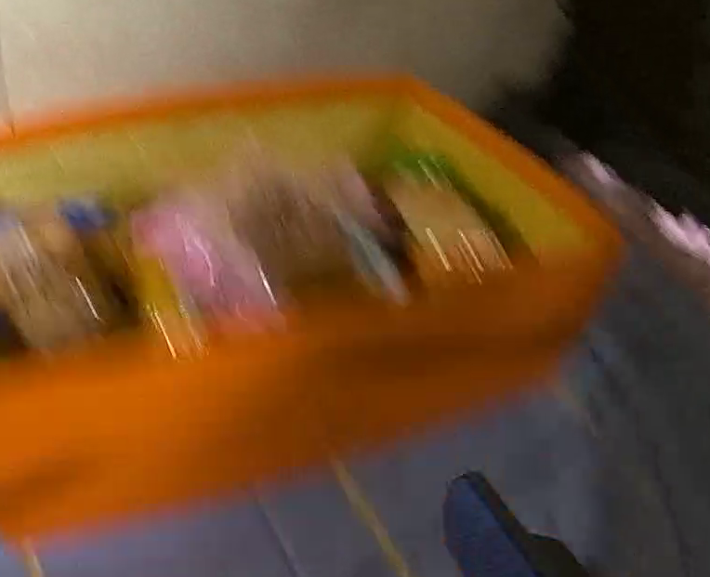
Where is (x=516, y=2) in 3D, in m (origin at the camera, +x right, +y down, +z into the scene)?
(0.174, -0.277, 0.502)

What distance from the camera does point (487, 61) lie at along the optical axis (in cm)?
53.0

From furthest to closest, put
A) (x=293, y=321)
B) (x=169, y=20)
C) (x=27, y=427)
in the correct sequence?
(x=169, y=20), (x=293, y=321), (x=27, y=427)

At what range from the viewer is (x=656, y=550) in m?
0.273

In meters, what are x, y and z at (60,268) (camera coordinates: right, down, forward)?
(-0.135, -0.010, 0.240)

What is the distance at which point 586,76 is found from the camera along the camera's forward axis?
0.477m

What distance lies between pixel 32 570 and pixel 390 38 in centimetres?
46.0

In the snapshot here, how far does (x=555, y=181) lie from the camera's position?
328mm

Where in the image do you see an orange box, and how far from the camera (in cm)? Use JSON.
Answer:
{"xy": [265, 415], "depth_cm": 21.2}

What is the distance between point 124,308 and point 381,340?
0.425 feet

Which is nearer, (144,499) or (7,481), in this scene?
(7,481)

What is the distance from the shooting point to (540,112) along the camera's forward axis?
471 mm

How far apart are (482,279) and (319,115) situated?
21.7 cm

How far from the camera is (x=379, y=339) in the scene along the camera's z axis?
21.5cm

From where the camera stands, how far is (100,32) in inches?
13.11

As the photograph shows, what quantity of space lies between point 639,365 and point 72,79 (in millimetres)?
457

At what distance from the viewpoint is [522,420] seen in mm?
332

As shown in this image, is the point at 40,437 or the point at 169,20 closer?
the point at 40,437
